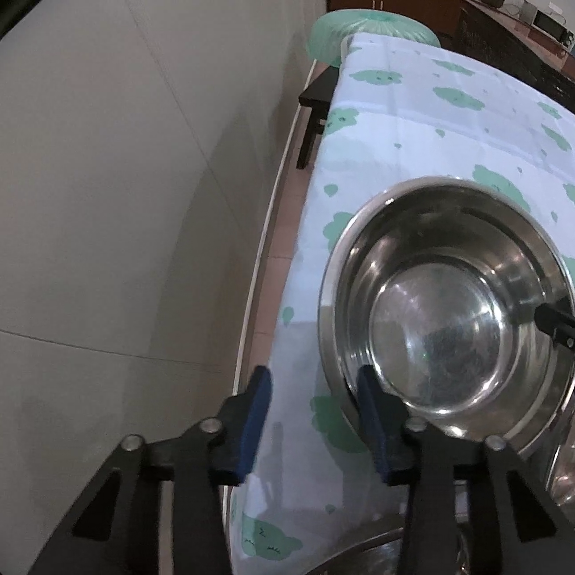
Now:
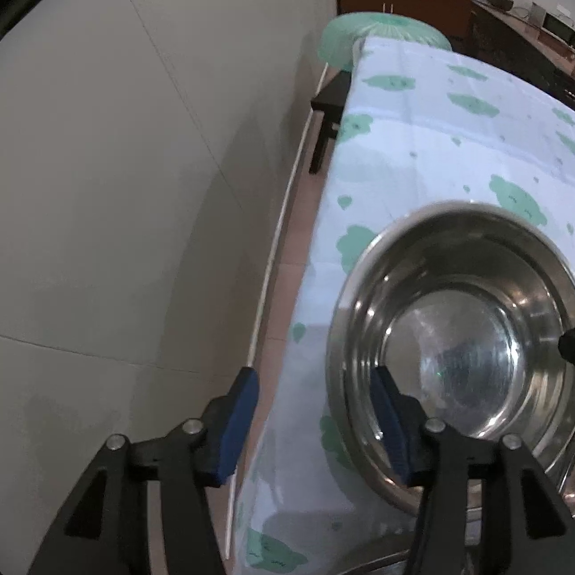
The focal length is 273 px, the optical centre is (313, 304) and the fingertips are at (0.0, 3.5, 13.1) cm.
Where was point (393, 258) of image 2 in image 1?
[374, 233]
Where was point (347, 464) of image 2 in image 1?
[339, 444]
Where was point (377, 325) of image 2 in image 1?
[363, 305]
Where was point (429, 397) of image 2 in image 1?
[417, 368]
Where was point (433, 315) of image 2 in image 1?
[417, 289]
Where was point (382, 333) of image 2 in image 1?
[368, 312]
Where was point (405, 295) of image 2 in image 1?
[388, 270]
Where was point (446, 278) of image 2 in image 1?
[428, 252]
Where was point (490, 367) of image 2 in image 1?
[476, 335]
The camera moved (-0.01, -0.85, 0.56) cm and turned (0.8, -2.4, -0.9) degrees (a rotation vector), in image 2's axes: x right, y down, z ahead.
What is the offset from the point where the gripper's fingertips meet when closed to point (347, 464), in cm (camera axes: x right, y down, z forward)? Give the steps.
Same point in image 1: (339, 444)
Lens distortion: too large to triangulate
Depth ≈ 15.5 cm
Right of the camera ≈ 2.2 cm
Down from the camera ≈ 10.3 cm
Offset = (right, down, depth) − fingertips = (2.2, 10.3, 15.5) − (0.0, 3.5, 13.1) = (2.2, 6.8, 2.4) cm
Between the fingers? no
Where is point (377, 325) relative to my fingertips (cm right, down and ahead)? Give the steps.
Same point in image 1: (363, 305)
Lens distortion: small
Without the rotation = (363, 305) rotated by (-0.8, 2.4, 0.9) degrees = (375, 310)
Shift in y = 310 − 325 = -15 px
Pixels from centre = 310 − 304 = 6 px
Depth = (focal length × move down − pixels from centre × move ahead) / shift = (273 × (-0.85) − 6 × 0.56) / (-15) = (-232.05 − 3.36) / (-15) = -235.41 / (-15) = 15.7 cm
Right of the camera = (x − centre x) × depth / focal length = (377 − 313) × 15.7 / 273 = 3.7 cm
Down from the camera = (y − centre y) × depth / focal length = (325 − 304) × 15.7 / 273 = 1.2 cm
Offset = (right, down, depth) − fingertips = (3.7, 1.2, 15.7) − (0.0, 3.5, 13.1) = (3.7, -2.3, 2.6) cm
Between the fingers? no
